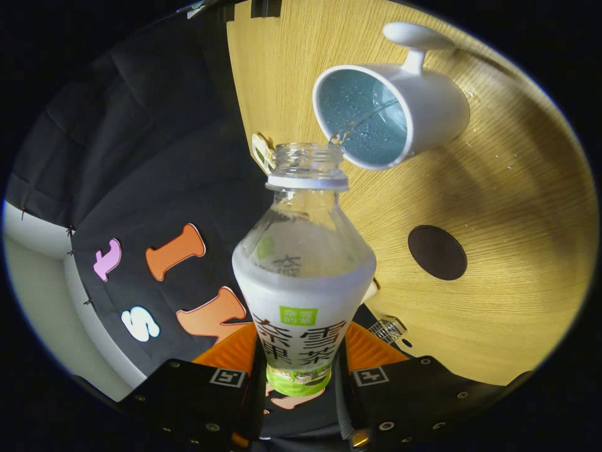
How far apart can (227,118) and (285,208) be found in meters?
1.205

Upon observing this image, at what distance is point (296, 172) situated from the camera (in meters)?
0.073

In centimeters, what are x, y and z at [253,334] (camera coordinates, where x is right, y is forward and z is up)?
(-3.0, 11.0, -7.8)

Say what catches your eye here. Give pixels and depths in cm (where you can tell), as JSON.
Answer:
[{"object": "dark round coaster", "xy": [437, 252], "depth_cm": 27.0}, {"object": "wooden table", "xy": [521, 251]}, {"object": "white handled cup", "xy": [396, 107]}]

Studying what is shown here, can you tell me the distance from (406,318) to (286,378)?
0.510 m

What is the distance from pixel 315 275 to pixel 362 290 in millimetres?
22

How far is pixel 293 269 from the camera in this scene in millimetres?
68

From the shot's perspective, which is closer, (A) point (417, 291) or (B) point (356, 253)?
(B) point (356, 253)

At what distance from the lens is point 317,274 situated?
6.7 cm

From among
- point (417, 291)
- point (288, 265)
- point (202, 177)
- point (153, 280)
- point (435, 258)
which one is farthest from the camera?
point (202, 177)

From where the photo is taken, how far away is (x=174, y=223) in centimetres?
78.6

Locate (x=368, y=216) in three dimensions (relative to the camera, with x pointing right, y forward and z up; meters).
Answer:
(0.132, 0.388, 0.021)

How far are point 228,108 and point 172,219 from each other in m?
0.743

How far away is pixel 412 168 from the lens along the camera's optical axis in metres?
0.234

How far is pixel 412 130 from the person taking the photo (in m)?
0.085

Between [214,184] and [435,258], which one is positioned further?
[214,184]

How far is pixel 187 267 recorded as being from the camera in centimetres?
72.2

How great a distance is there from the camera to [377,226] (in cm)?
37.9
